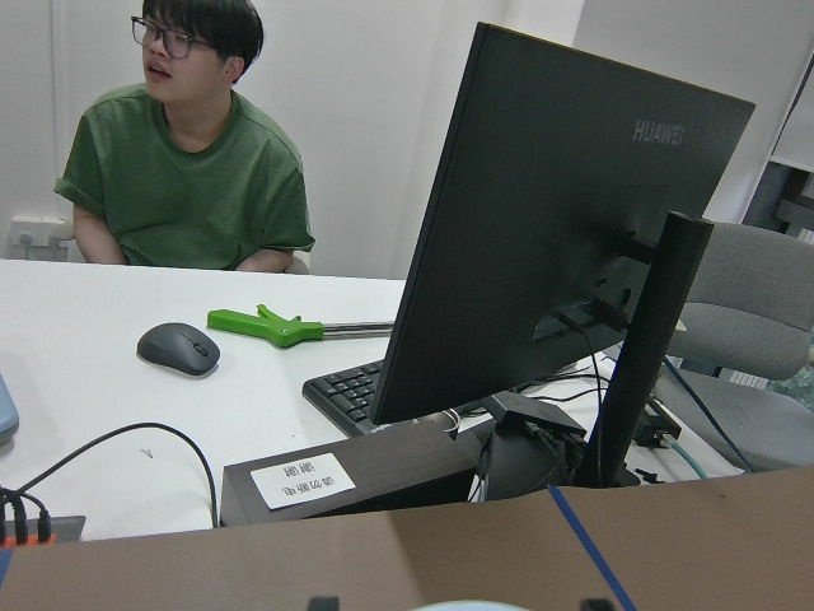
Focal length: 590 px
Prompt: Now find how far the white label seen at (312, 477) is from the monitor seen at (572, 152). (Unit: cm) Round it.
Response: 35 centimeters

